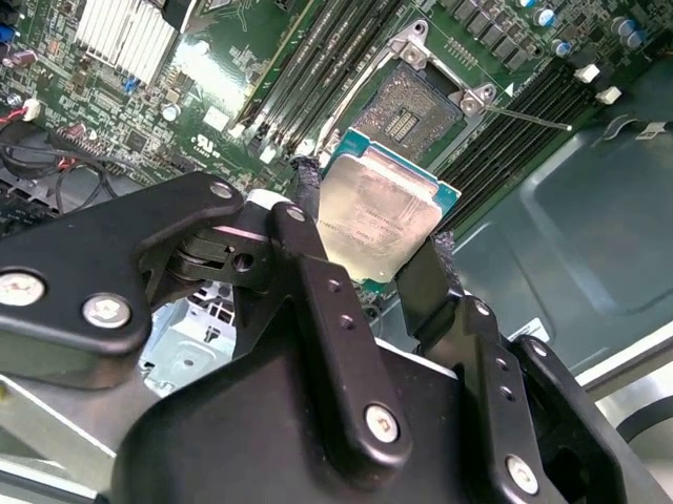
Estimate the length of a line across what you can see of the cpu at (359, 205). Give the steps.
Actual size ≈ 4.2 cm
Edge pixels: (321, 182), (421, 244)
Size in pixels = √((421 - 321)² + (244 - 182)²) = 118 px
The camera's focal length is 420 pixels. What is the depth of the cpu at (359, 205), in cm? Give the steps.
Depth = focal length × actual size / size in pixels = 420 × 4.2 / 118 = 14.9 cm
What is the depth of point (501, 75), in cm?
24.2
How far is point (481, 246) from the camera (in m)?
0.285
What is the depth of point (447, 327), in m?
0.120
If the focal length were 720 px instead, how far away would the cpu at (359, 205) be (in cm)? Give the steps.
Depth = focal length × actual size / size in pixels = 720 × 4.2 / 118 = 25.6 cm
